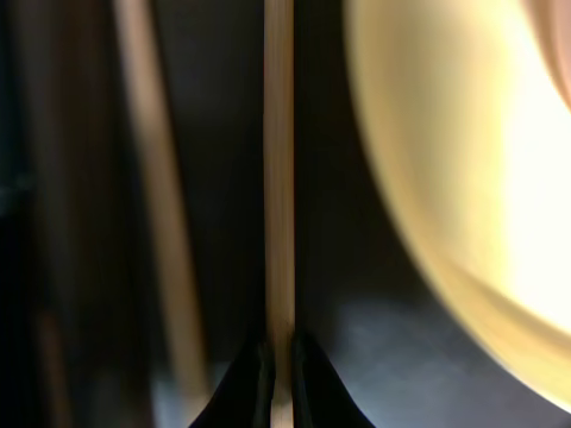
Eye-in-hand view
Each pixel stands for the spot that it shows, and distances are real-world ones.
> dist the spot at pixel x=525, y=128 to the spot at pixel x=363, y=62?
It comes to 4.1 centimeters.
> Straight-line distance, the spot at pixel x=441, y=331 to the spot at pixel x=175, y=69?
About 9.2 centimeters apart.
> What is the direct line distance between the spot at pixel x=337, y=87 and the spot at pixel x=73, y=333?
That's roughly 8.6 centimeters.
